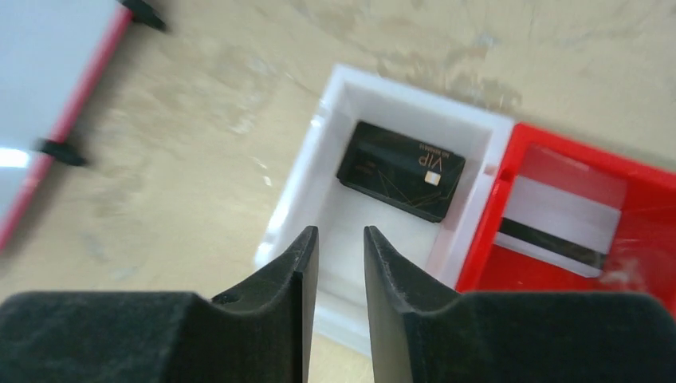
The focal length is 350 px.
What depth would a depth sensor at the camera report for pixel <402, 158>? Round it.
approx. 29 cm
What distance is pixel <312, 26> from the camera at? Round it.
approx. 32 cm
Estimate the distance between the camera and pixel <616, 132>. Round it.
approx. 28 cm
Camera distance of pixel <392, 143>? Round it.
approx. 29 cm
What's the distance from my viewpoint to pixel <653, 118>? Round it.
approx. 27 cm
what is distance of pixel <173, 249> to the camera
Round it.
approx. 31 cm
What's the camera's distance to pixel <332, 343>? Round it.
approx. 28 cm
Quick check: how far is pixel <312, 26> from pixel <392, 143>? Round it.
approx. 14 cm
